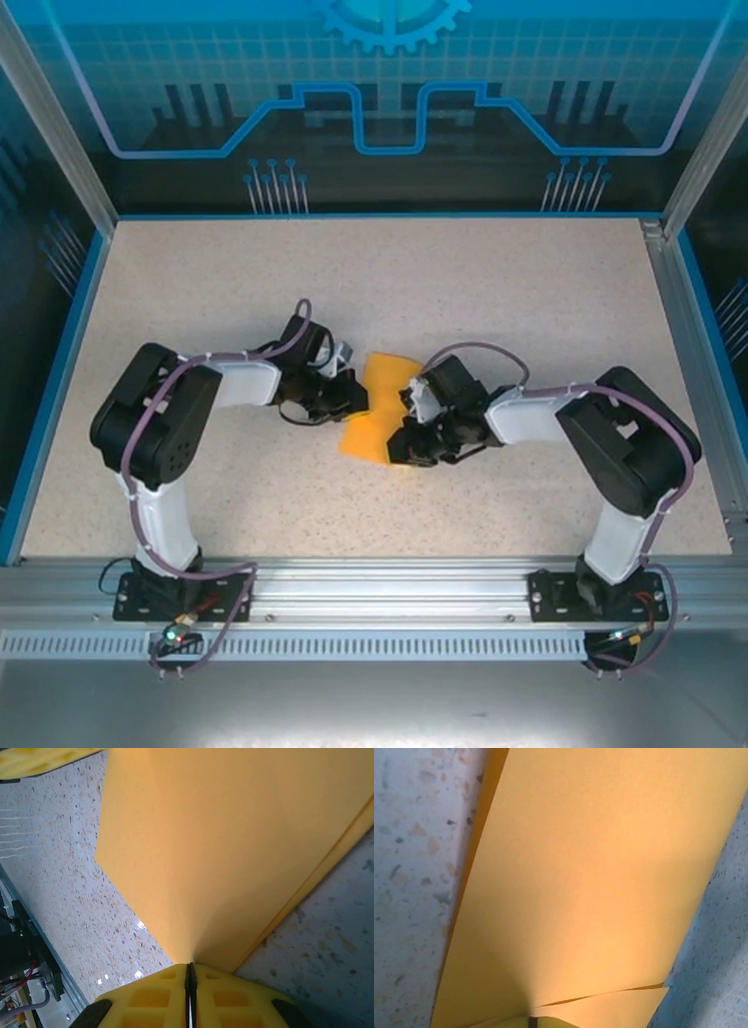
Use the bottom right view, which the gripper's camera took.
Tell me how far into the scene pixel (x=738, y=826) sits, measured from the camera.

16.9 centimeters.

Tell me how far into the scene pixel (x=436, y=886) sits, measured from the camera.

6.2 centimeters.

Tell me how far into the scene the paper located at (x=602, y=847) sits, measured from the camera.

9.3 centimeters.

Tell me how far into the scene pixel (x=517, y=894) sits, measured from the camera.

7.7 centimeters.

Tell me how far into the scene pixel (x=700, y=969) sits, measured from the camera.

18.8 centimeters.

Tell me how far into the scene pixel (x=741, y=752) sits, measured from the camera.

13.9 centimeters.

